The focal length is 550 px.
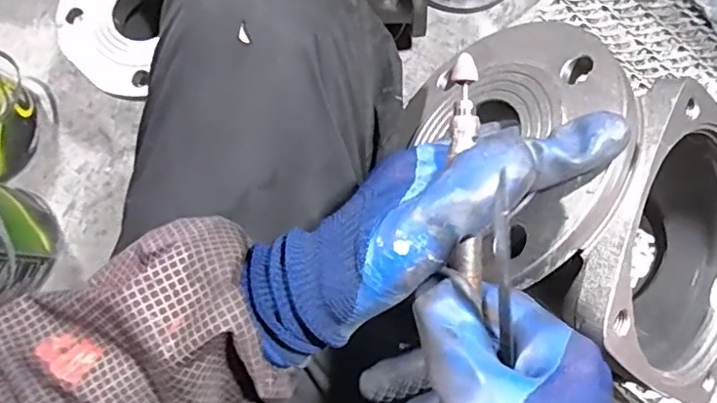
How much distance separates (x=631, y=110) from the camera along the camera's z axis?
261 millimetres

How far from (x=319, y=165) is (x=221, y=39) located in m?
0.080

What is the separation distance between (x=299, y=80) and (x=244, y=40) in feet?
0.109

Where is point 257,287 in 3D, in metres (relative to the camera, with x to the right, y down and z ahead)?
(-0.043, 0.037, 0.248)

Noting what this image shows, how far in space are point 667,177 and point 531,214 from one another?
0.525 feet

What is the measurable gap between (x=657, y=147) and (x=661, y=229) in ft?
0.484

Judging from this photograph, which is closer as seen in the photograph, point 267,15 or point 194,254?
point 194,254

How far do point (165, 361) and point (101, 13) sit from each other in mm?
468

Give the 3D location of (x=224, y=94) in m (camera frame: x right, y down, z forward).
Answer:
(-0.069, -0.056, 0.291)

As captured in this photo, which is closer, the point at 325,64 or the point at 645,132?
the point at 645,132

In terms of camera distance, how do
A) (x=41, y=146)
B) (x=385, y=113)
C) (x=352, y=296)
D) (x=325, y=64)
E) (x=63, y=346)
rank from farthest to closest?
(x=41, y=146), (x=385, y=113), (x=325, y=64), (x=63, y=346), (x=352, y=296)

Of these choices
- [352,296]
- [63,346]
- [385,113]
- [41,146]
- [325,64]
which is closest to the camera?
[352,296]

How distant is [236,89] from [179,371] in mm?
140

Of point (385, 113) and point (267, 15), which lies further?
point (385, 113)

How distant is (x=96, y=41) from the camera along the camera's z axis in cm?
57.8

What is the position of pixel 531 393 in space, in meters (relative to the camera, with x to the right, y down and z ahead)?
(0.064, 0.070, 0.200)

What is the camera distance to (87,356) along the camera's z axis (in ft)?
0.847

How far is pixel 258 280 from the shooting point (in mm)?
250

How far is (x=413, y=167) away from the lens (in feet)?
0.814

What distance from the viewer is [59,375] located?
0.838 ft

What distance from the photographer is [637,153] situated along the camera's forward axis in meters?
0.252

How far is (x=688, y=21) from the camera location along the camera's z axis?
52.3 centimetres

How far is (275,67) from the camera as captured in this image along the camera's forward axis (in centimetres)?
28.5
